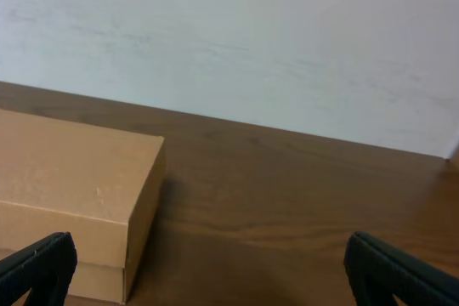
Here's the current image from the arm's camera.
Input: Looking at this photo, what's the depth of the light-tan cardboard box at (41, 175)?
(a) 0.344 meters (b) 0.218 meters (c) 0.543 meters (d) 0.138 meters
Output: (b)
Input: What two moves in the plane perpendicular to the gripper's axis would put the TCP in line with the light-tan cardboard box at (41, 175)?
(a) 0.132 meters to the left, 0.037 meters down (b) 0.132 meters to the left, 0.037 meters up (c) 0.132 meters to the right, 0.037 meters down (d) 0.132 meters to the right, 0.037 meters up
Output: (a)
